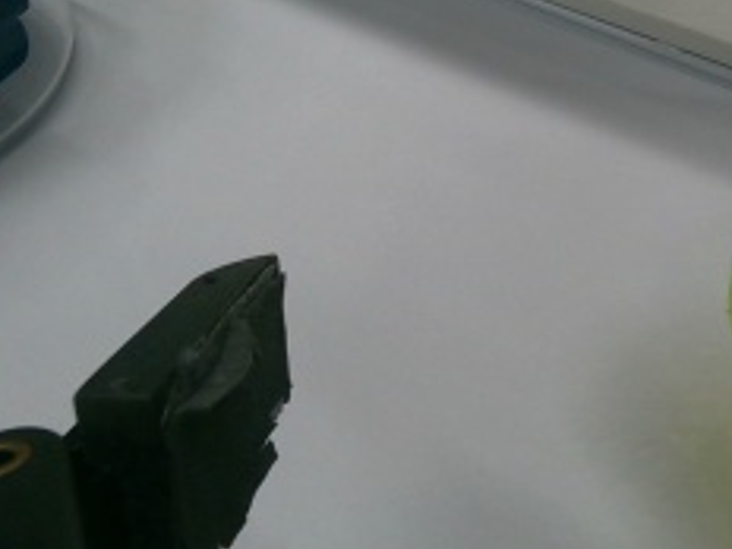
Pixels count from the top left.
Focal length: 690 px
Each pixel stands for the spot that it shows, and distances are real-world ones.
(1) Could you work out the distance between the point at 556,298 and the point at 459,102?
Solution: about 0.088 metres
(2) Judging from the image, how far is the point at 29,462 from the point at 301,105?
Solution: about 0.209 metres
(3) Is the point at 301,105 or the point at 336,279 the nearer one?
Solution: the point at 336,279
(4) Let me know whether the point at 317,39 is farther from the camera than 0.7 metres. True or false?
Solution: false
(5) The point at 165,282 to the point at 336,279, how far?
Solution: about 0.055 metres
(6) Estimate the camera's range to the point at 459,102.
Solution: about 0.247 metres
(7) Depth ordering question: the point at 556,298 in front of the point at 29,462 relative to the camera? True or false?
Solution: false
